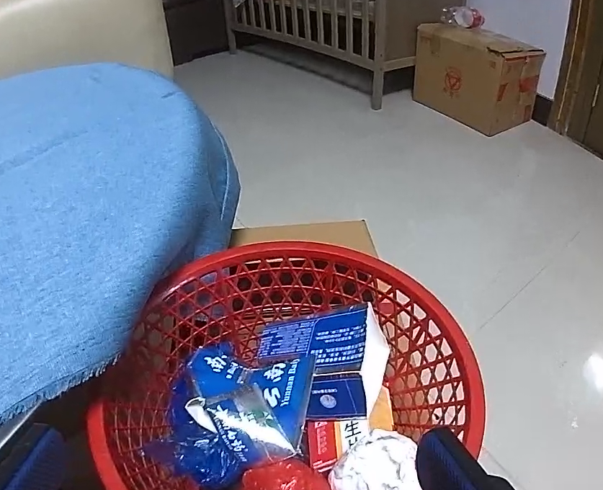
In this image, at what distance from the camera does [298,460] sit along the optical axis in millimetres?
246

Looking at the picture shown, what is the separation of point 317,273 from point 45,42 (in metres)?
0.786

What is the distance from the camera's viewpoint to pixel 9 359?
19.9cm

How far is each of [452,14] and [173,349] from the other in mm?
2069

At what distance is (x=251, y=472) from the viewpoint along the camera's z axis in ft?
0.793

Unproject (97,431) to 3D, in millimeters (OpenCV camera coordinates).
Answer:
(-115, 106, 218)

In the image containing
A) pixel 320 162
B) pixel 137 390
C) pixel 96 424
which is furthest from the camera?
pixel 320 162

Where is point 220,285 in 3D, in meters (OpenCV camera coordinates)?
(-0.062, 0.031, 0.335)

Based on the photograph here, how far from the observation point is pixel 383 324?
0.333 m

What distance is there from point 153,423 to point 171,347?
0.059 metres

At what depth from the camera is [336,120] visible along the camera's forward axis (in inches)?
71.32

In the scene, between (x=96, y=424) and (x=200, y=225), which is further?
(x=200, y=225)

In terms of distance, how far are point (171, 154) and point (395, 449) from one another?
0.285 meters

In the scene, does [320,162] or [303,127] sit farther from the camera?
[303,127]

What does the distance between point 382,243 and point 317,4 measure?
132.4 cm

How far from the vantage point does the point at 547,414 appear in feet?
2.664

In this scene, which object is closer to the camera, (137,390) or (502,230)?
(137,390)

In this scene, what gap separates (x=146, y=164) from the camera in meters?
0.349

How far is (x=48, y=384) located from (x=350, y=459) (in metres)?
0.178

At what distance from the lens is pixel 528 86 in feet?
5.790

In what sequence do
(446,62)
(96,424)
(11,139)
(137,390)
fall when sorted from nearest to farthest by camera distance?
(96,424) < (137,390) < (11,139) < (446,62)

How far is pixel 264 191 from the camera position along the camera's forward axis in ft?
4.626

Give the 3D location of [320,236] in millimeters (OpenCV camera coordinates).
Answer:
(23, -10, 548)
